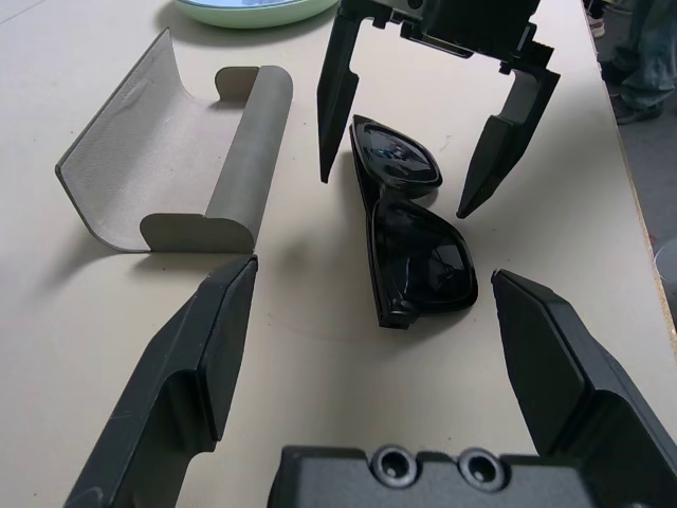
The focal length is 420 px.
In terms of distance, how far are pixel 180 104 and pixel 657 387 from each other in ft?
1.062

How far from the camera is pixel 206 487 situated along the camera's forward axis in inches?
5.80

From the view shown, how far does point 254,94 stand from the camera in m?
0.271

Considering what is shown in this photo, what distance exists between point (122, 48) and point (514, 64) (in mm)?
367

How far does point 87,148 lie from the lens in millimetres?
198

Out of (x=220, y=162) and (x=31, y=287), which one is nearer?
(x=31, y=287)

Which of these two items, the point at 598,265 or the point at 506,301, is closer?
the point at 506,301

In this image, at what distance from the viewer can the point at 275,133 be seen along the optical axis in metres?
0.262

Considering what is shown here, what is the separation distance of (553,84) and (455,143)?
0.092 m

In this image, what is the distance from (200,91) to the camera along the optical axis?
1.090 feet

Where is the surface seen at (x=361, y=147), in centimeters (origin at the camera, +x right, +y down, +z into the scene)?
(1.4, -6.4, 24.7)

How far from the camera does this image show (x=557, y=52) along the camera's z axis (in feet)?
1.192

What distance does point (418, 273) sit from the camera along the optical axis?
0.189 m

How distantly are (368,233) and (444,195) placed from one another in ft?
0.203

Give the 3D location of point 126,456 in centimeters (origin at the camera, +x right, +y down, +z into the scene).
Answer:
(-3.2, 3.0, 6.3)

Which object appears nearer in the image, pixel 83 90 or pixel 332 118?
pixel 332 118

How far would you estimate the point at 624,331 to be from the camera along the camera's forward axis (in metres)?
0.181
